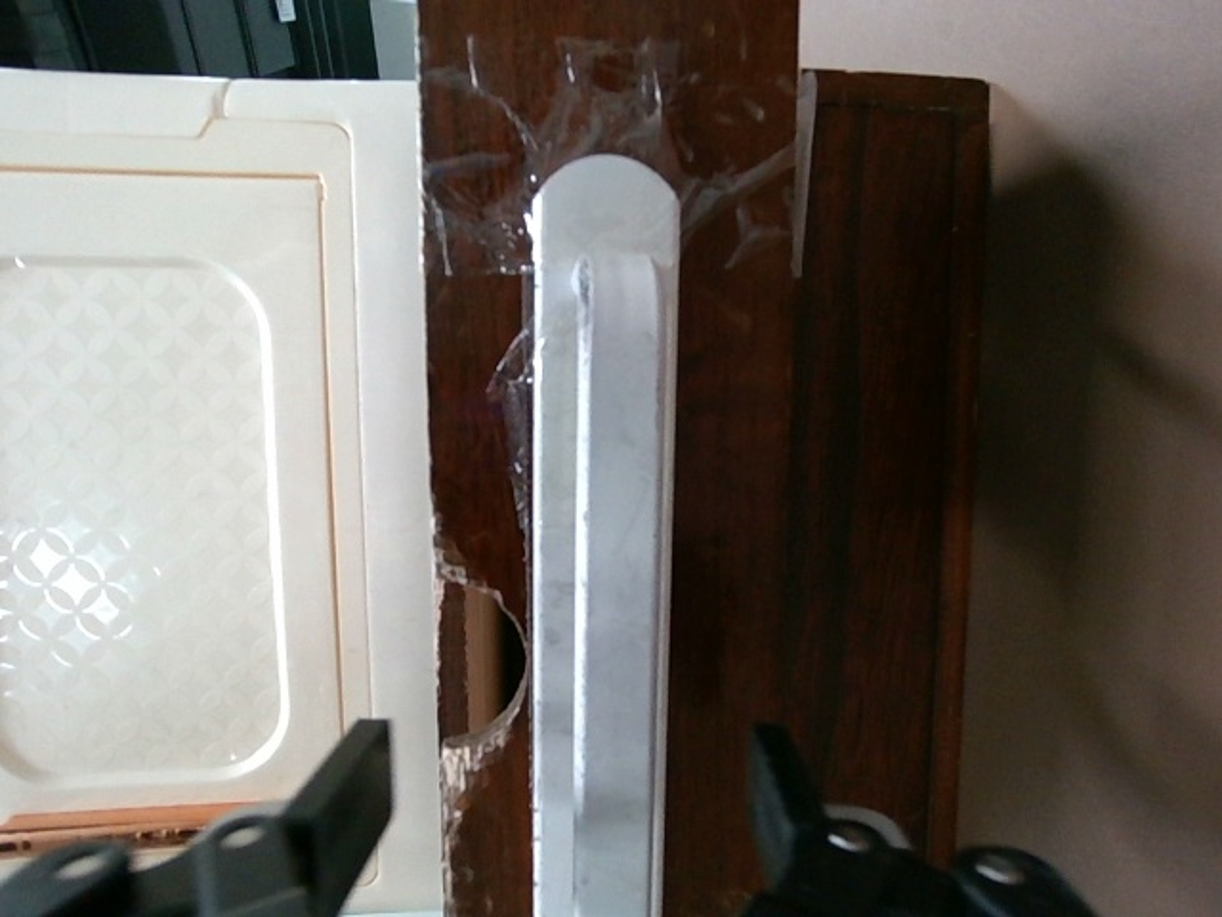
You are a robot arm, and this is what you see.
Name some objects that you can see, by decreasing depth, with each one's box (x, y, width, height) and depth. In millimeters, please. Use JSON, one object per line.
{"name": "brown wooden door", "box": [420, 0, 567, 917], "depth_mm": 302}
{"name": "white plastic panel", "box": [0, 73, 441, 838], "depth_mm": 298}

